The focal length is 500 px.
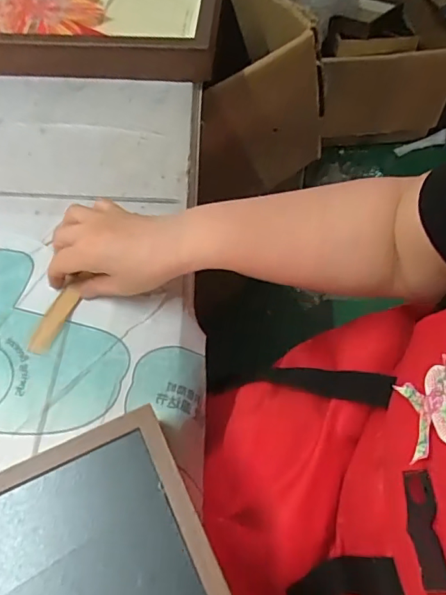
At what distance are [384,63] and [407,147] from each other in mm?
293

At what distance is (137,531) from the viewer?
1.053 feet

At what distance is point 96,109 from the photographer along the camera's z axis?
22.68 inches

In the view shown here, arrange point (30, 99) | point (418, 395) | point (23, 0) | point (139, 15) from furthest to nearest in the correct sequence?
point (139, 15) → point (23, 0) → point (30, 99) → point (418, 395)

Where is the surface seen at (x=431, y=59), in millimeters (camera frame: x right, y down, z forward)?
(510, -581, 1225)

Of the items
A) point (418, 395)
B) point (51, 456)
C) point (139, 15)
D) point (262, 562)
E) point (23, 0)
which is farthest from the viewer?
point (139, 15)

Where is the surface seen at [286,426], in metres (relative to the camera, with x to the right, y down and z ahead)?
(0.059, 0.120, 0.466)

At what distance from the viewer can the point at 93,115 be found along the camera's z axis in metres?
0.571

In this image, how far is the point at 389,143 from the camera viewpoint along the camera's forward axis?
1435mm

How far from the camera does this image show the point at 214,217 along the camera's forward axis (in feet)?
1.282

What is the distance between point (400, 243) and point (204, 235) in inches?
6.00

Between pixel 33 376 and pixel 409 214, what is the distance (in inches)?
12.92

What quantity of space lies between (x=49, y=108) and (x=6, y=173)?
104 mm

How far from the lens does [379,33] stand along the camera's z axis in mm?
1364

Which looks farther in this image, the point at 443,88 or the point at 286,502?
the point at 443,88

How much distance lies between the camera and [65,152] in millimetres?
550

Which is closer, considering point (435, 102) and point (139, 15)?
point (139, 15)

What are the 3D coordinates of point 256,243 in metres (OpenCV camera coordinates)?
(0.026, -0.043, 0.395)

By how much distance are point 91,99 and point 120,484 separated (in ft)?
1.465

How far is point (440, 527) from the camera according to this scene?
0.905 feet

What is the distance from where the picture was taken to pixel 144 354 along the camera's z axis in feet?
1.403

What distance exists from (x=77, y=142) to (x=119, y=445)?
0.357 meters

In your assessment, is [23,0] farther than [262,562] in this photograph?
Yes
